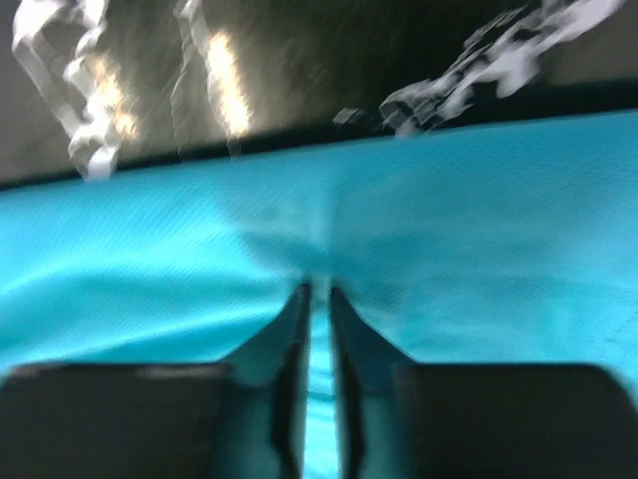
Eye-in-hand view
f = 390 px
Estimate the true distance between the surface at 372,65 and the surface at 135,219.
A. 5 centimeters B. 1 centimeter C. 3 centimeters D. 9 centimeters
D
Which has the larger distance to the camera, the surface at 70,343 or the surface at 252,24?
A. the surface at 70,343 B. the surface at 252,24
A
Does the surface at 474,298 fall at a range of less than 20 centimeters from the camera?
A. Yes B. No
A
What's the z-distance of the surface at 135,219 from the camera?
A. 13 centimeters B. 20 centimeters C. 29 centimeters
A
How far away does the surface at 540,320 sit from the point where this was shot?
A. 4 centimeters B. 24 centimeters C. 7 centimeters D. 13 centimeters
D
